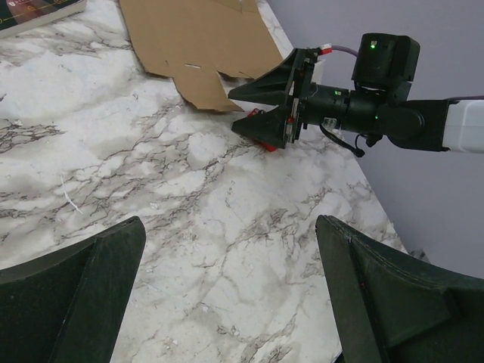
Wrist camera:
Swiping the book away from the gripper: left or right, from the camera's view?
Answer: left
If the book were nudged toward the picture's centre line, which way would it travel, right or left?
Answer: right
